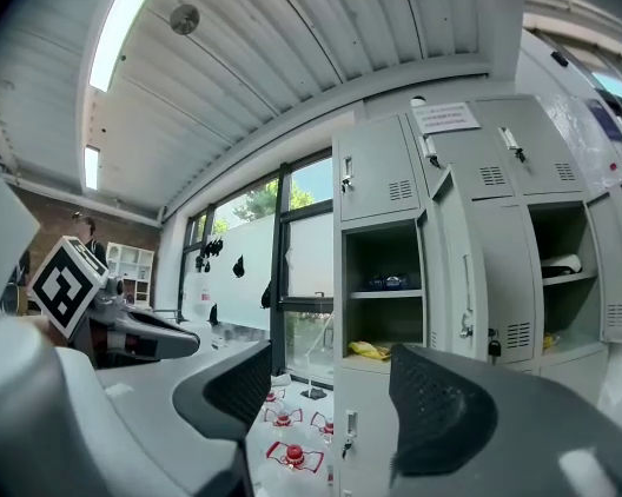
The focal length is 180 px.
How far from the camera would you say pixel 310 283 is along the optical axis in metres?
1.497

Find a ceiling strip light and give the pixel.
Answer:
[127, 14]

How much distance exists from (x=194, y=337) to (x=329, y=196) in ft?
5.094

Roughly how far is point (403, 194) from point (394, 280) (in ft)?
1.078

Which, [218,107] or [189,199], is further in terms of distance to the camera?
[189,199]

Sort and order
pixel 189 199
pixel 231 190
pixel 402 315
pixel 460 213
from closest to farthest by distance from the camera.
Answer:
pixel 460 213
pixel 402 315
pixel 231 190
pixel 189 199

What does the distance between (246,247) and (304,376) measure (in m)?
1.504

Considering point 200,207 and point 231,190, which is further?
point 200,207

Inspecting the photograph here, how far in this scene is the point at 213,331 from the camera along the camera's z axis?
2.218 metres

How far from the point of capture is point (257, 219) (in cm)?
208.2

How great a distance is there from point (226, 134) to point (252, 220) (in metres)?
1.091

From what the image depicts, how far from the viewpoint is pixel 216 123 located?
166.0 centimetres

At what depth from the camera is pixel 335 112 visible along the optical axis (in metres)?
1.359

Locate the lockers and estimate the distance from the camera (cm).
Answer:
[474, 232], 19.9 cm

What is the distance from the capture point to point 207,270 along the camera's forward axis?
8.369 feet

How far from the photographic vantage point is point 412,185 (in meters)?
0.484

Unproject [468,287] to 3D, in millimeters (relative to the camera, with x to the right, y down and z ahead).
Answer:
(245, 60, 214)

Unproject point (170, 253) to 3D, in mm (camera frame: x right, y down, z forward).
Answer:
(-2660, 72, 2949)

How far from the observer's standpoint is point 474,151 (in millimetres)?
385
